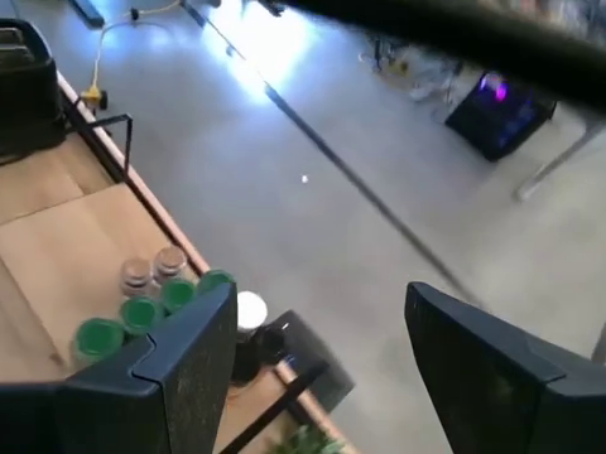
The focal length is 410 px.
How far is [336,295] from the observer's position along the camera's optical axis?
171.7 cm

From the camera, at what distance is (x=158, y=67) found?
218.5 cm

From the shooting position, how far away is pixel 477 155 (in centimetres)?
290.4

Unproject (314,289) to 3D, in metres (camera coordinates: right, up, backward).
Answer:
(0.048, -0.259, -1.696)

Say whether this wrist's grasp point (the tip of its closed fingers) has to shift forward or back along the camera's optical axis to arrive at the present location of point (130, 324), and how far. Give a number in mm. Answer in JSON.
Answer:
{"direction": "forward", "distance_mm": 296}

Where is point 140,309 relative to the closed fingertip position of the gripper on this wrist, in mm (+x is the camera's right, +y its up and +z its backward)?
(-176, -68, -310)

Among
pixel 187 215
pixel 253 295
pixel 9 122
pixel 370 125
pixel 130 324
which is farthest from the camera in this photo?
pixel 370 125

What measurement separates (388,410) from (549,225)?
74.07 inches

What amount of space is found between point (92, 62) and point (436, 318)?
2381 mm

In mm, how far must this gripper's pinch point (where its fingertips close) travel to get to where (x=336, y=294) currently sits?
1639

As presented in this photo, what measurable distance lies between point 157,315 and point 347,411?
3.959 feet

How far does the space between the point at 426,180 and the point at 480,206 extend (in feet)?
1.265

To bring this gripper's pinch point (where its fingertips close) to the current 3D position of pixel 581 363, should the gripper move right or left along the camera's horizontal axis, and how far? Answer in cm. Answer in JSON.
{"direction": "right", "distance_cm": 3.7}

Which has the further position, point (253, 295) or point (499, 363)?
point (253, 295)

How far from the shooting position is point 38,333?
0.504 m

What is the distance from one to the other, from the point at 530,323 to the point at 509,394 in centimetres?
235.1

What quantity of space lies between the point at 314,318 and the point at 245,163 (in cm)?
83.7

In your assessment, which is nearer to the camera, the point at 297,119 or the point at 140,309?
the point at 140,309

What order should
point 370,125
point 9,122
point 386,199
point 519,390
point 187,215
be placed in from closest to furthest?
point 519,390 → point 9,122 → point 187,215 → point 386,199 → point 370,125

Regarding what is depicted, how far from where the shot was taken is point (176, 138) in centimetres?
192.4

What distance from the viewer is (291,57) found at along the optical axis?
2742mm

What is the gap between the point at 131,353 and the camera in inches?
2.56

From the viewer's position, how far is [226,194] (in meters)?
1.823

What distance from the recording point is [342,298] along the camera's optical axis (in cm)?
172.4

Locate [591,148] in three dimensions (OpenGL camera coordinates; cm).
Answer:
(257.4, 70.5, -373.5)

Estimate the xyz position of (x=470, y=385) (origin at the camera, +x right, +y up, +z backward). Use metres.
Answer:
(0.031, -0.030, -0.077)

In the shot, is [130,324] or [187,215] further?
[187,215]
